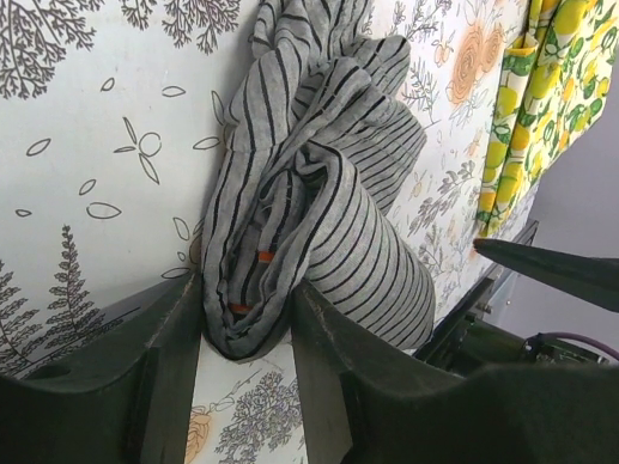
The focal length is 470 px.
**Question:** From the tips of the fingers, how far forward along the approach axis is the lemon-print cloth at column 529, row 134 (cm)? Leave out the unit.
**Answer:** 20.4

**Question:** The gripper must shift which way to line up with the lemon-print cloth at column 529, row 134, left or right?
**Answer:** right

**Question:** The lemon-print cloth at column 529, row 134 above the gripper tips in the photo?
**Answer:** yes

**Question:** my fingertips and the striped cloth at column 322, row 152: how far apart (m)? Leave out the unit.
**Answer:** 0.048

